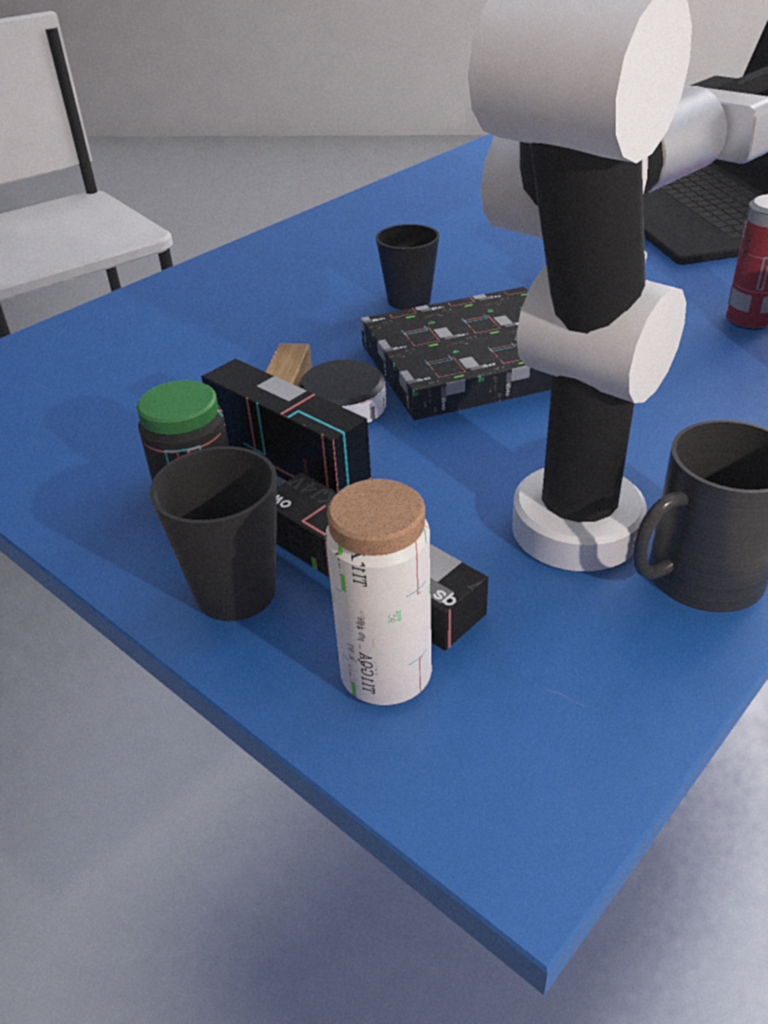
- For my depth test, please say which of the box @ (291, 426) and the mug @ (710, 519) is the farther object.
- The box.
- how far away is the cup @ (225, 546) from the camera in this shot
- 23.9 inches.
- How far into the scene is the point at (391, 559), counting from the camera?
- 20.2 inches.
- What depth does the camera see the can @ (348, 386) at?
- 33.7 inches.
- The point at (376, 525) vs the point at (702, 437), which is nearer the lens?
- The point at (376, 525).
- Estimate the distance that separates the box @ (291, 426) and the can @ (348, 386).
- 5.6 inches.
